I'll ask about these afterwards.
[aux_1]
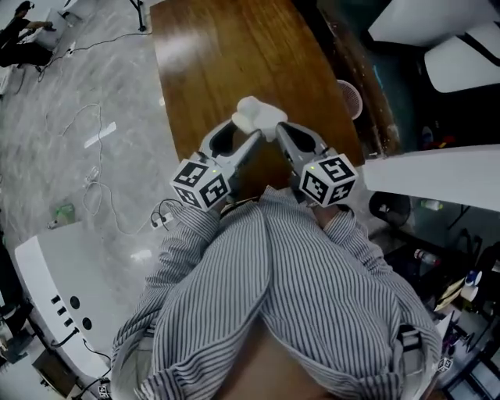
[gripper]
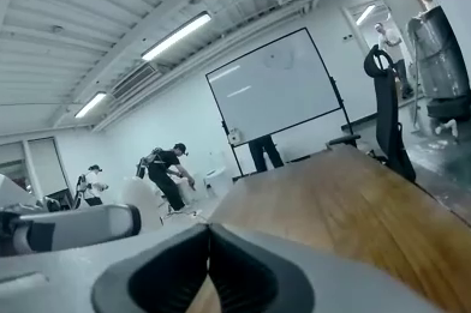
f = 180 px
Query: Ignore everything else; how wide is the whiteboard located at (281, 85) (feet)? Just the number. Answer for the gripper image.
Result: 3.9
